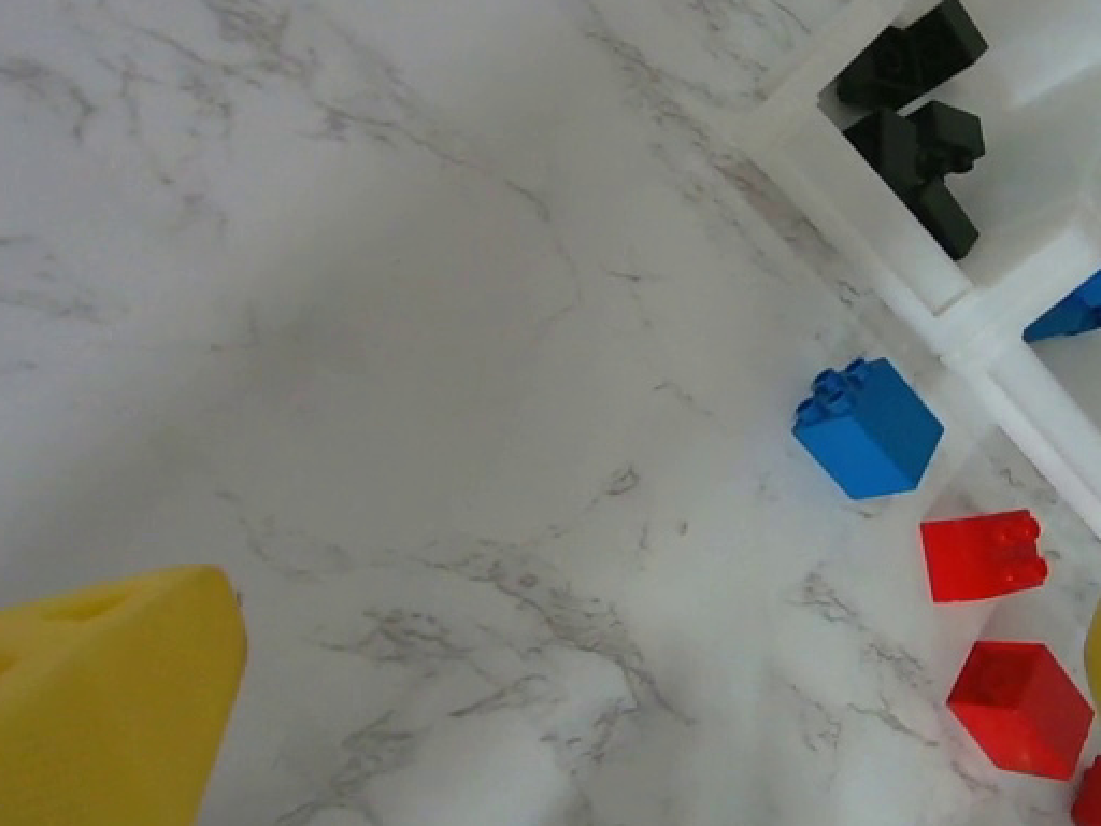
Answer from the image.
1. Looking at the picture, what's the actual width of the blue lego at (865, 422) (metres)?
0.053 m.
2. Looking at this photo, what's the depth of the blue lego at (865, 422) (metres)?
0.293 m.
